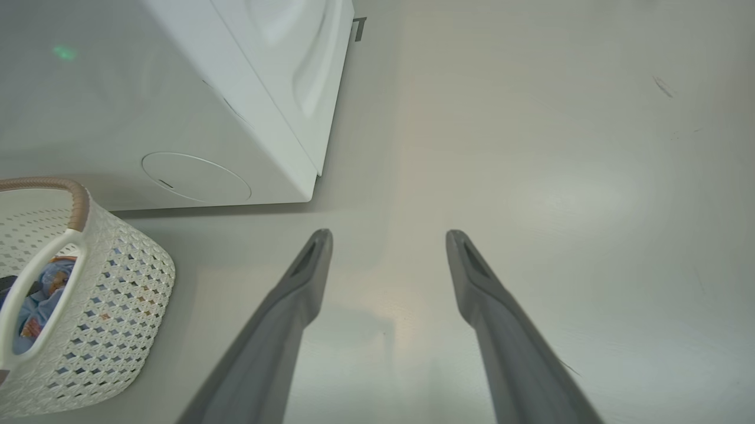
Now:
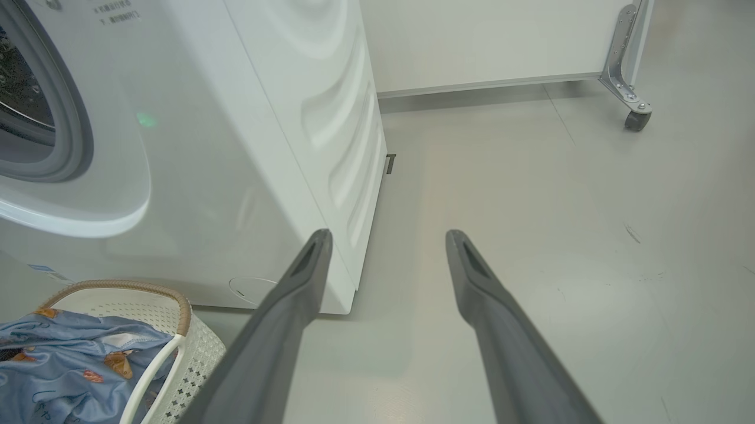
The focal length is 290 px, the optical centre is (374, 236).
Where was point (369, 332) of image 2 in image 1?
[337, 223]
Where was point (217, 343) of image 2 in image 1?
[150, 245]
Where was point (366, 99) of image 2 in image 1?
out of view
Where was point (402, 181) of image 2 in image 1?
[374, 47]
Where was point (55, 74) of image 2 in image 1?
out of view
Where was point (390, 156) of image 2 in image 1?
[359, 21]
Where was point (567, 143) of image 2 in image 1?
out of view
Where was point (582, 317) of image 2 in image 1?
[596, 185]
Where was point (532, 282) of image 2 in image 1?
[536, 150]
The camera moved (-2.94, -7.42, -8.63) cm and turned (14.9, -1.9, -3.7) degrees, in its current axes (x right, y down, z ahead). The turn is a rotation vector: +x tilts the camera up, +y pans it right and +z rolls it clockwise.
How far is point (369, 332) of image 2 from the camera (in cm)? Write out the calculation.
In image 1: (337, 223)
Lens distortion: small
With the camera's turn undone = (337, 223) rotated by (-14.9, 1.9, 3.7) degrees = (345, 297)
Parallax in y = 297 - 332 = -35 px
Pixels from centre = 297 - 236 = 61 px
Depth = (focal length * move down - pixels from centre * move ahead) / parallax = (290 * (-7.42) - 61 * (-8.63)) / (-35) = (-2151.8 - (-526.43)) / (-35) = -1625.37 / (-35) = 46.4 cm
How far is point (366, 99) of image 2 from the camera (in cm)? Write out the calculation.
In image 1: out of view, so can't triangulate
Depth ~ 56.8 cm
